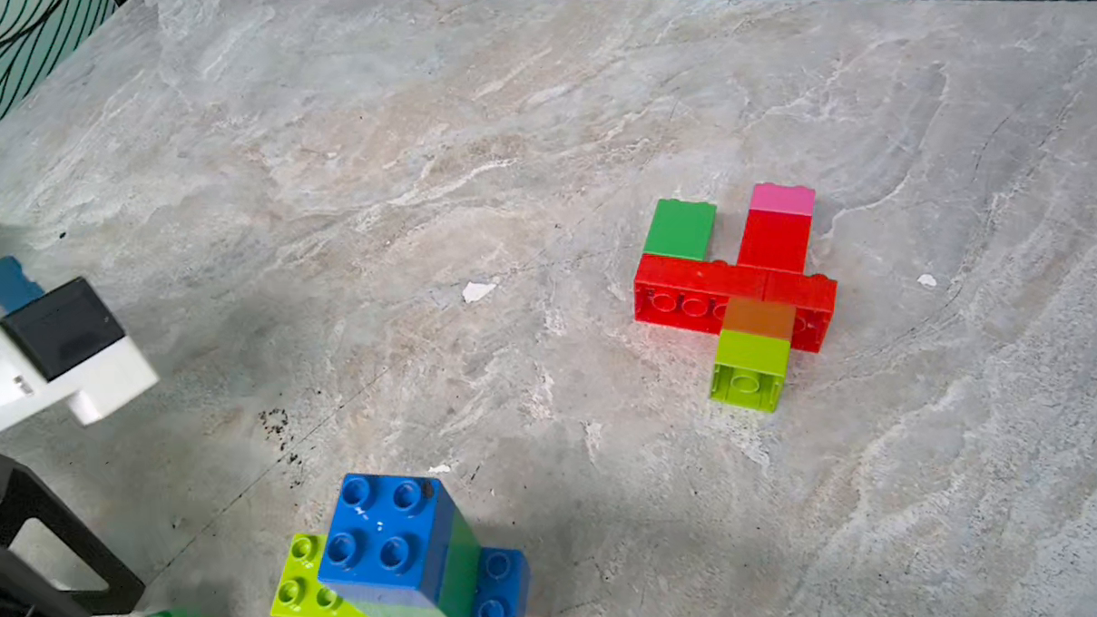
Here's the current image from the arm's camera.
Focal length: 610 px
[request] If the green brick located at (749, 357) were pushed toward the right edge of the photo, would it get horizontally farther from the blue brick located at (501, 596)?
[reply] yes
[request] If this photo were turned upside down, which would then appear higher in it: the green brick located at (749, 357) or the blue brick located at (501, 596)?
[reply] the blue brick
[request] Would the green brick located at (749, 357) mostly fit inside a crop of the image's right half?
[reply] yes
